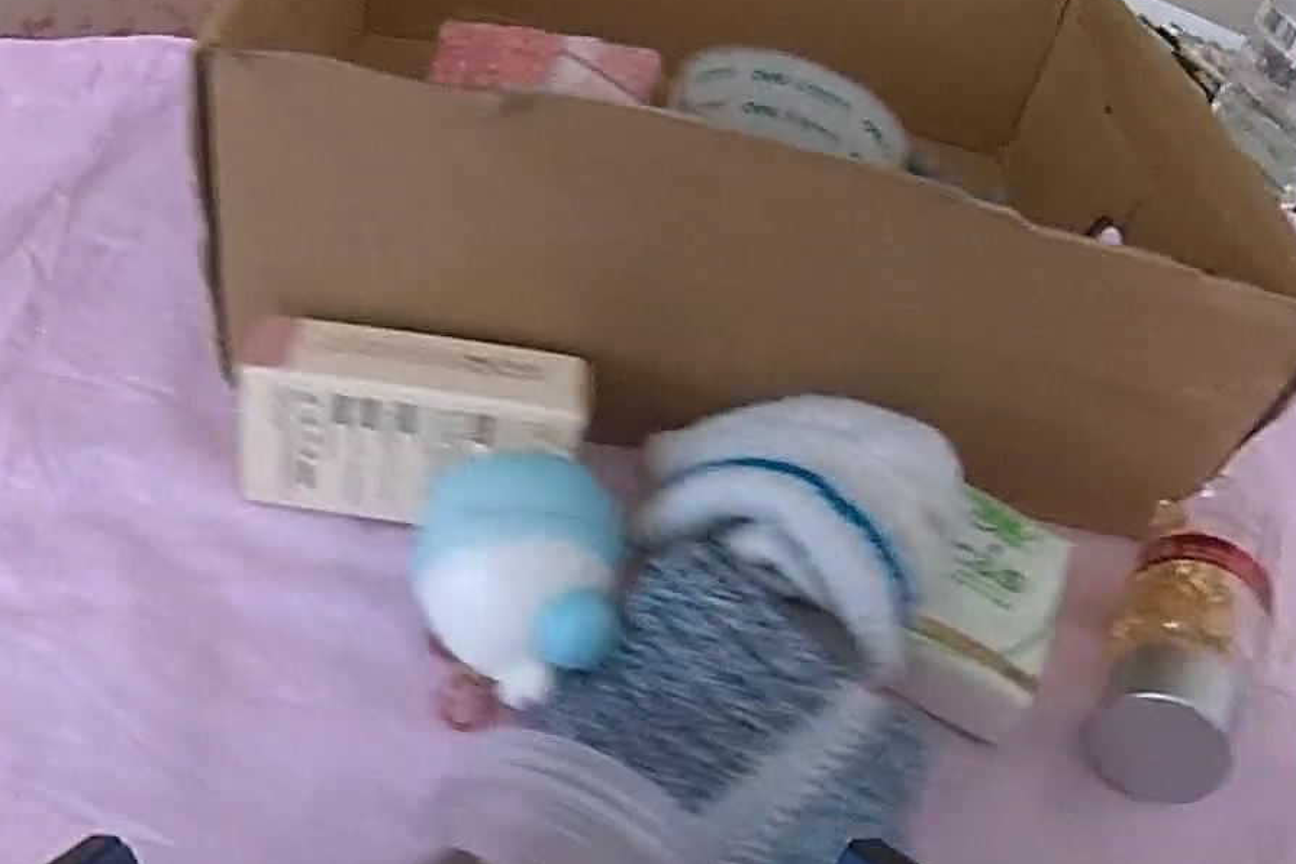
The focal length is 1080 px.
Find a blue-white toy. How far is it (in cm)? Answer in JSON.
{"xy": [521, 570], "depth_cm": 21.8}
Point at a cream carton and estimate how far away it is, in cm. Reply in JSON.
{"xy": [405, 415], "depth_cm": 24.3}
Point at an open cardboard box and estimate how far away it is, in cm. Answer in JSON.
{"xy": [729, 271], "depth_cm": 23.0}
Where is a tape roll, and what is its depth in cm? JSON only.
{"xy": [790, 103], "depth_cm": 35.9}
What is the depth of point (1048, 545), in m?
0.27
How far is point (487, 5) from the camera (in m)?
0.39
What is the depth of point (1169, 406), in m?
0.25
